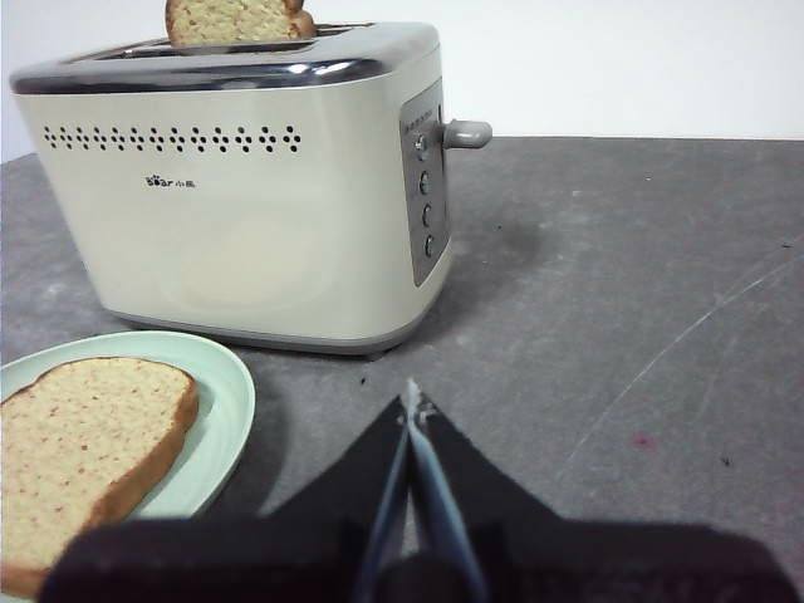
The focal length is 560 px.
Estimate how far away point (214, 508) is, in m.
0.272
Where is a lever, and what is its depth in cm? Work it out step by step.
Location: (465, 132)
Opposite edges: (442, 134), (491, 134)
Size in the image = 491 − 442 = 49 px
True size ≈ 3.0 cm
Distance = focal length × true size / size in the image = 560 × 3.0 / 49 = 34.3 cm
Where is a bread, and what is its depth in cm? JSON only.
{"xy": [81, 434], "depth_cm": 29.1}
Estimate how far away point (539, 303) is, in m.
0.403
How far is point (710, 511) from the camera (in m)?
0.248
